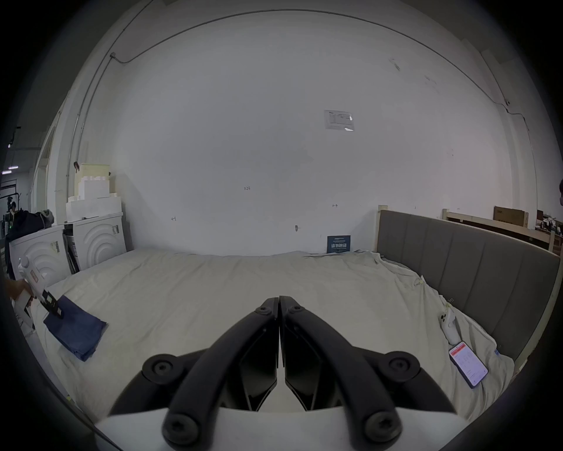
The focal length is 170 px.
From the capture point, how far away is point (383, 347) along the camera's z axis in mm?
313

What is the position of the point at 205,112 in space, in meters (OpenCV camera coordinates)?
(-0.599, -0.890, 1.021)

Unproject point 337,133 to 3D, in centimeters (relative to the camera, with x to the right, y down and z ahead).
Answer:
(39.4, -65.9, 102.8)

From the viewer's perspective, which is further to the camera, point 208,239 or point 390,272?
point 208,239

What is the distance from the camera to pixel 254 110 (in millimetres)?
1016

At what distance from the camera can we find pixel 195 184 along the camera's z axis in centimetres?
111.9

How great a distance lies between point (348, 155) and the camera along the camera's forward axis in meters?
1.053

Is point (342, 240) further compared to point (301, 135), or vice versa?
point (342, 240)

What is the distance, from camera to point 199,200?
3.733 ft

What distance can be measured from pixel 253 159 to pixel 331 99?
2.464ft

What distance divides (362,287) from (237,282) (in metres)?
0.550

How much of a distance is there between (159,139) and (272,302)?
163.6 cm

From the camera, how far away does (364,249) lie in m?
1.159

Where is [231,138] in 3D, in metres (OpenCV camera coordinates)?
(-0.364, -0.626, 1.059)

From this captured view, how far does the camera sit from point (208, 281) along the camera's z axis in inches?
28.22

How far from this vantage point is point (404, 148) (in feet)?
3.313

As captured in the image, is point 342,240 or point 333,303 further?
point 342,240

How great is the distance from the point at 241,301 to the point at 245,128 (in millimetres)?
1087

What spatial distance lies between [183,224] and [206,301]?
2.749 ft

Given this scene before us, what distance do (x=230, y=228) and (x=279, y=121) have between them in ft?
2.776

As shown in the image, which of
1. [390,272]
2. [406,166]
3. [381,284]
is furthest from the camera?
[406,166]

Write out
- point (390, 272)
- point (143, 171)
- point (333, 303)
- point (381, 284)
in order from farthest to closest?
point (143, 171) → point (390, 272) → point (381, 284) → point (333, 303)

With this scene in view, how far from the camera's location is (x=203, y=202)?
114.0 cm
